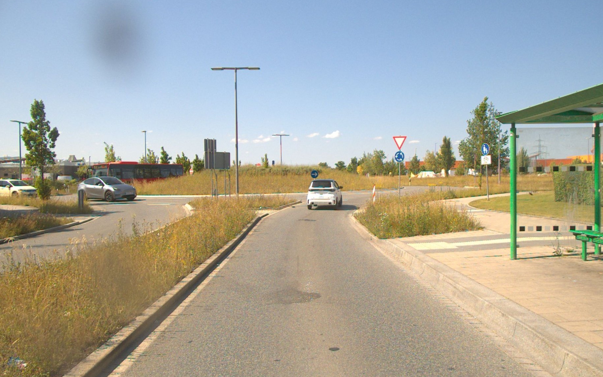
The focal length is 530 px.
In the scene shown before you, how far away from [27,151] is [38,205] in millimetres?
3591

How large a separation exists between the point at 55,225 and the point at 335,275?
14.8 metres

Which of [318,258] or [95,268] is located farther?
[318,258]

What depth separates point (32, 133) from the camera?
33.4m

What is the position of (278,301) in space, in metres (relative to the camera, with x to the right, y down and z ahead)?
(-0.30, 1.43, 7.08)

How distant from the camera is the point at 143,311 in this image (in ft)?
19.5

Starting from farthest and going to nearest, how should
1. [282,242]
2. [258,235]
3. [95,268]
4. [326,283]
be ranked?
[258,235]
[282,242]
[326,283]
[95,268]

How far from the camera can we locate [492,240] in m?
11.9

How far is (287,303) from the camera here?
7.04m

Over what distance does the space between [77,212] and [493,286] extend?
24.1 meters

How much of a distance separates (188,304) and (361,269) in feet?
13.2

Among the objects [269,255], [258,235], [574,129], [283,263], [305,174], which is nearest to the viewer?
[574,129]

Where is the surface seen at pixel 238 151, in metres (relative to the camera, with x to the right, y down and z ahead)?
(-3.37, -1.88, 28.52)

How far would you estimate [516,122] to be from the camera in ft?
30.5

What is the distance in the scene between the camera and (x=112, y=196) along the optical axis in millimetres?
35803

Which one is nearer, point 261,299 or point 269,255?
point 261,299

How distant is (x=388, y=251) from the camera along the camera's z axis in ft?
41.3

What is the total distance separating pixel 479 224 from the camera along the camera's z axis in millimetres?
14881

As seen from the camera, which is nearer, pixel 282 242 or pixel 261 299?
pixel 261 299

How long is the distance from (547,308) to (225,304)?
3913 millimetres

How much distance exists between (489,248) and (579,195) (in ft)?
47.9

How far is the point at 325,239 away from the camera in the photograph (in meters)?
15.0

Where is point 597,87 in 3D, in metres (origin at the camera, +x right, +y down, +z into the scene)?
(3.52, -1.14, 6.27)
